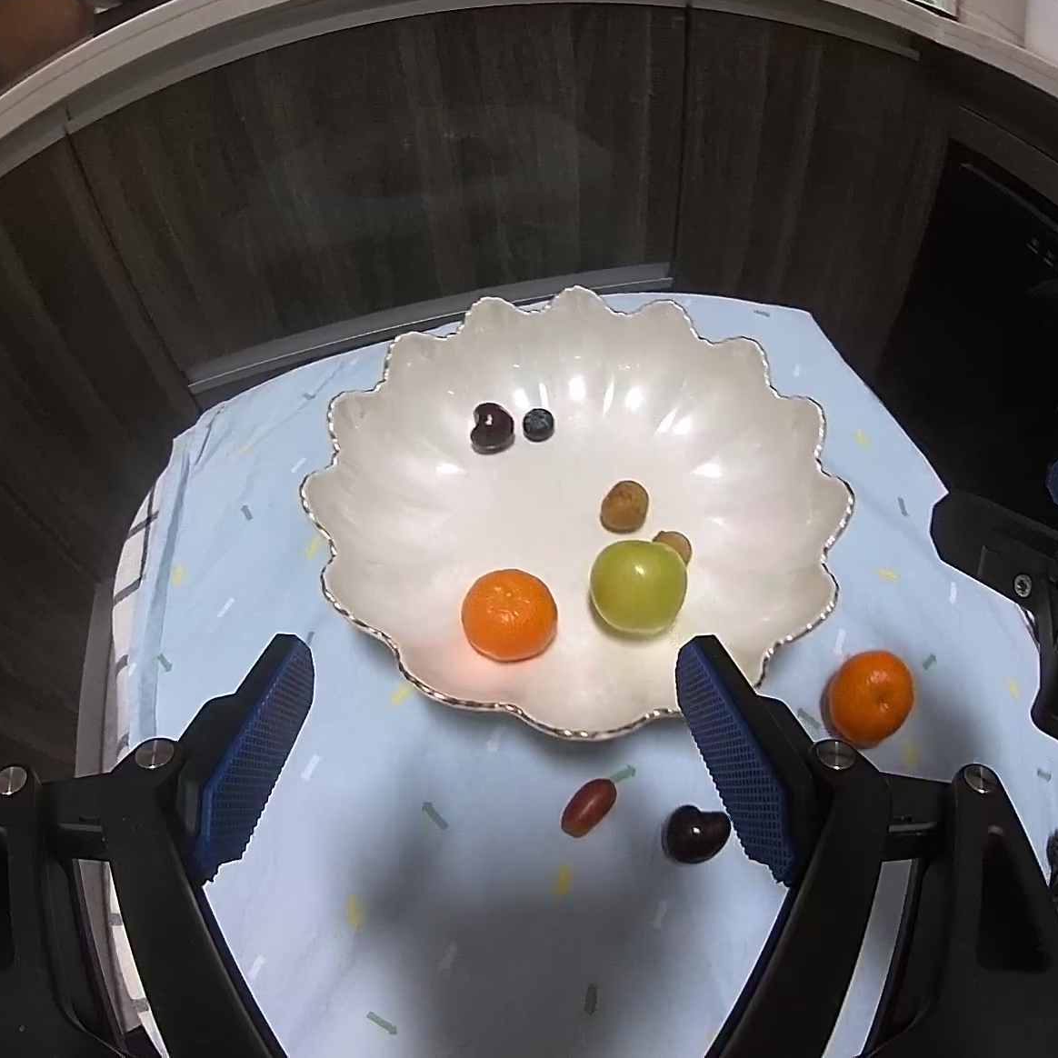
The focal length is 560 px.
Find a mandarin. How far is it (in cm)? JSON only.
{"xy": [508, 613], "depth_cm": 25.7}
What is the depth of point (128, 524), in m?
0.72
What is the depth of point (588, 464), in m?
0.35
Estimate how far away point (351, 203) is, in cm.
47.4
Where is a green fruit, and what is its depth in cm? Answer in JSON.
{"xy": [639, 580], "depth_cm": 25.1}
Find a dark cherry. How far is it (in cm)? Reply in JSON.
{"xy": [694, 833], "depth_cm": 20.0}
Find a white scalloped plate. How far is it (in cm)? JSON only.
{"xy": [654, 404], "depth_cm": 36.2}
